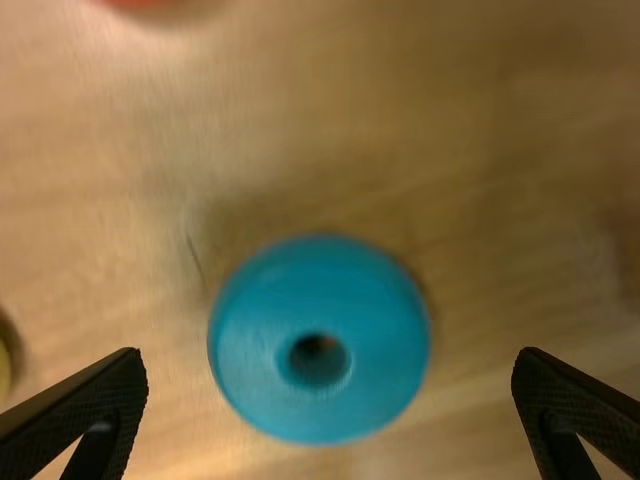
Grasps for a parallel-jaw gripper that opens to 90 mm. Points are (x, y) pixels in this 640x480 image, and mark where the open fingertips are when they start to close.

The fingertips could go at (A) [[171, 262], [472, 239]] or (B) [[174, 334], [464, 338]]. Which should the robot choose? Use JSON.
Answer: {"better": "B", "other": "slips"}

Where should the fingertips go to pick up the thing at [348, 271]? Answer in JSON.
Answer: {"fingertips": [[178, 332], [461, 334]]}

